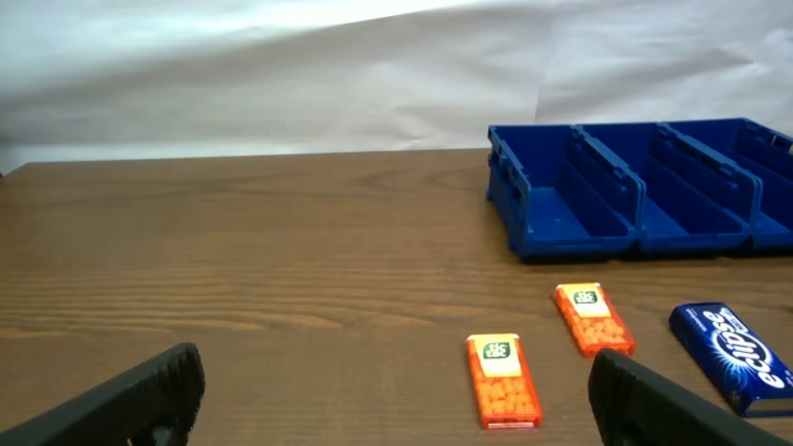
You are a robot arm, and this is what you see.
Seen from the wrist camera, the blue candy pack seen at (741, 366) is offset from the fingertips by 21.7 centimetres to the right.
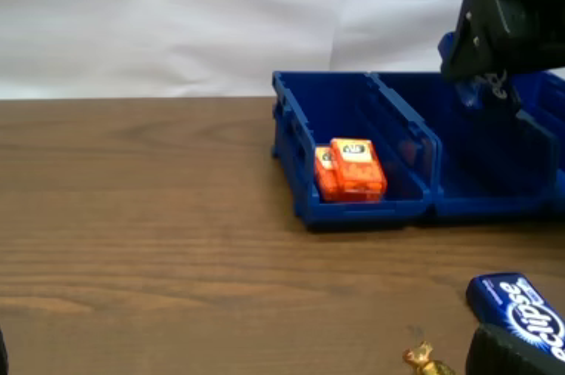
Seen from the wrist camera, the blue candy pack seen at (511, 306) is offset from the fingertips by 16.8 centimetres to the right.
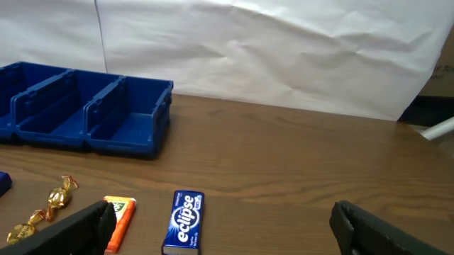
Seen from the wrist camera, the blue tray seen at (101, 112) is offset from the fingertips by 20.0 centimetres to the left.
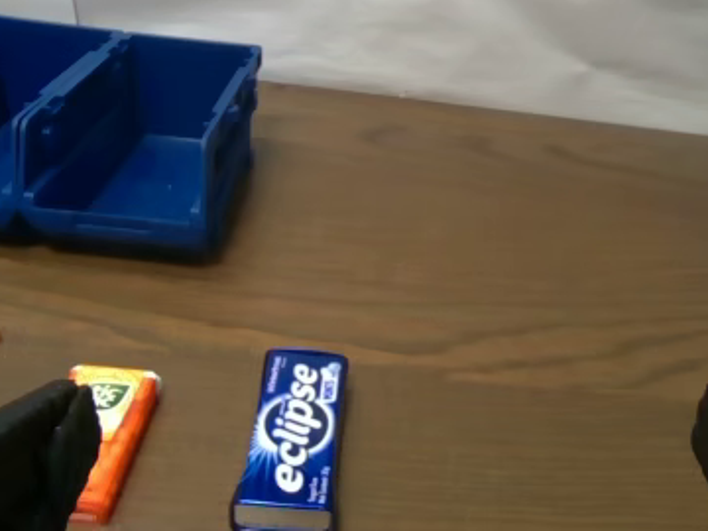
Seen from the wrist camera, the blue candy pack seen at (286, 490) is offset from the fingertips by 4.5 centimetres to the left.
